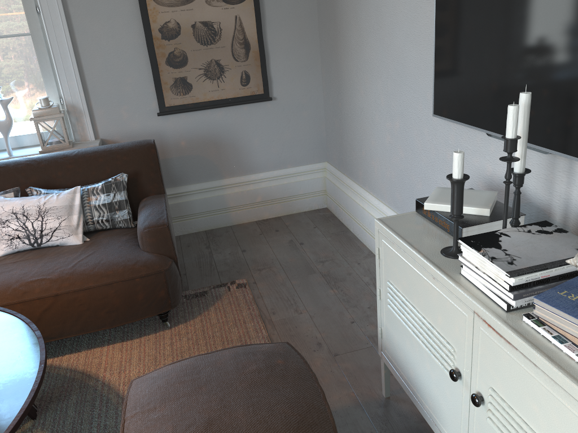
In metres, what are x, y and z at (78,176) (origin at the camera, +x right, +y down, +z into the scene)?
(-1.16, -0.21, 2.77)

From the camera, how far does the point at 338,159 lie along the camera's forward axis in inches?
140

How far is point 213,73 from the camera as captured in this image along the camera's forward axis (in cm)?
334

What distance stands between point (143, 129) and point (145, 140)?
0.49 meters

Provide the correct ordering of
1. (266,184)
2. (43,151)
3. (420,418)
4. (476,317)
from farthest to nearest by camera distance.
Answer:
(266,184) > (43,151) > (420,418) > (476,317)

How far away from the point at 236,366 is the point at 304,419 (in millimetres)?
297

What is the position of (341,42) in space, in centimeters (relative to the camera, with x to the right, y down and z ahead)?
(32, -106, 310)

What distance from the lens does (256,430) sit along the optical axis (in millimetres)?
1303

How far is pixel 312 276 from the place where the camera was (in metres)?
2.91

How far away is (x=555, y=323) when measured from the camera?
1.02 m

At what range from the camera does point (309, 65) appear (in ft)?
11.6

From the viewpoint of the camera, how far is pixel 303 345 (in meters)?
2.32

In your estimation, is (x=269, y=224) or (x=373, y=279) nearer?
(x=373, y=279)

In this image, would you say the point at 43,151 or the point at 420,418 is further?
the point at 43,151

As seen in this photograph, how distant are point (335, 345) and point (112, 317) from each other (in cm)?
104

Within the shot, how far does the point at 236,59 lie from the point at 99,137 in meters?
1.05

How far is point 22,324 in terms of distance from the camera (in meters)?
1.80

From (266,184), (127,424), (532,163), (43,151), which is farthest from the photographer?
(266,184)

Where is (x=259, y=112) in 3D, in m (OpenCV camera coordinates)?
(-0.21, -0.72, 3.55)

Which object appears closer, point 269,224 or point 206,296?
point 206,296

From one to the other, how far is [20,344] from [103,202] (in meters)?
1.10

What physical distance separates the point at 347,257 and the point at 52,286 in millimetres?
1656

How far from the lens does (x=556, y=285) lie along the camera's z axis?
1.14m
